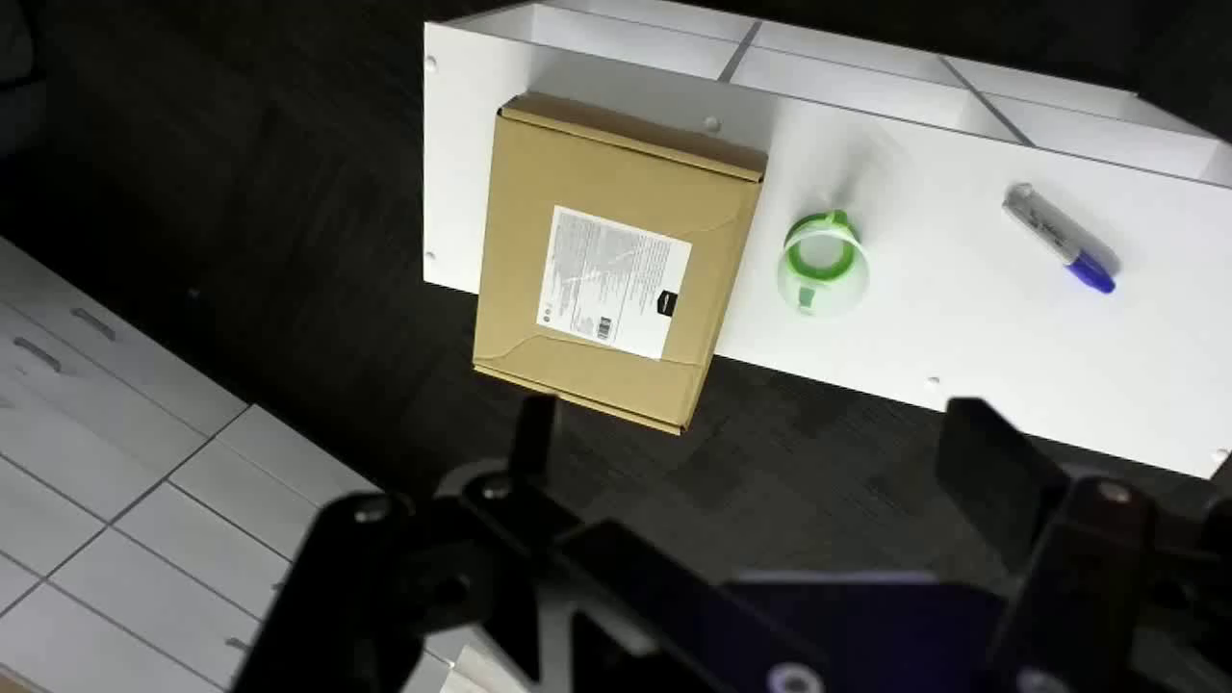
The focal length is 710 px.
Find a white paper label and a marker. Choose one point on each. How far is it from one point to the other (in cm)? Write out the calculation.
White paper label: at (613, 270), depth ≈ 71.0 cm
Marker: at (1028, 208), depth ≈ 66.5 cm
Gap in the image plane ≈ 39.5 cm
Depth gap = 71.0 − 66.5 = 4.5 cm
Distance = √(gap in the image plane² + depth gap²) = √(39.5² + 4.5²) = 39.8 cm
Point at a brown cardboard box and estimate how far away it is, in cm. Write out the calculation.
Pixel: (627, 191)
Opposite edges: (487, 225), (727, 295)
Span in the image = √((727 − 487)² + (295 − 225)²) = 250 px
True span ≈ 25.2 cm
Depth = focal length × true span ÷ span in the image = 710 × 25.2 ÷ 250 = 71.6 cm
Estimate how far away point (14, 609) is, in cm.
129.2
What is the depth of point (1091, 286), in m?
0.67
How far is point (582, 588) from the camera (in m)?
0.09
